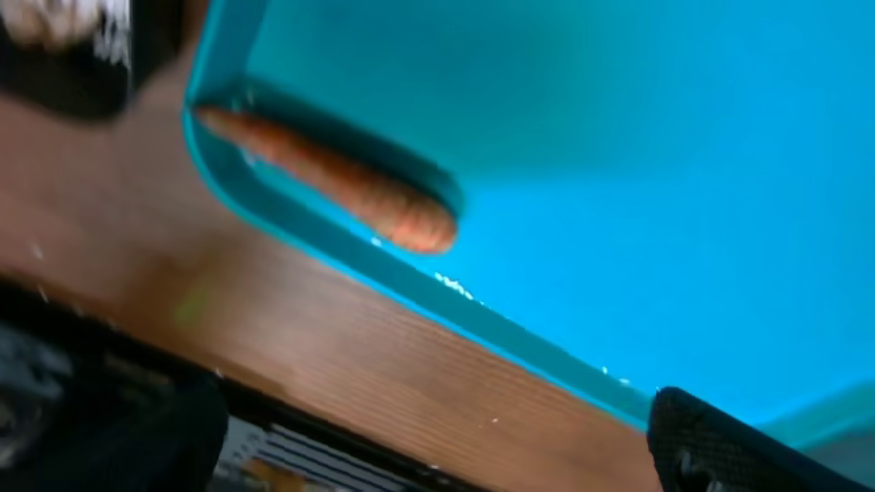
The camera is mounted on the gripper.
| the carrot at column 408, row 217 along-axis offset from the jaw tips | 0.114 m. |
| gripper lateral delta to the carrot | Left: 0.013 m. |
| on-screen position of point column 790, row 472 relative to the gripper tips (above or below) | Below. |
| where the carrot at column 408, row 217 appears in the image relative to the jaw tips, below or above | Above. |
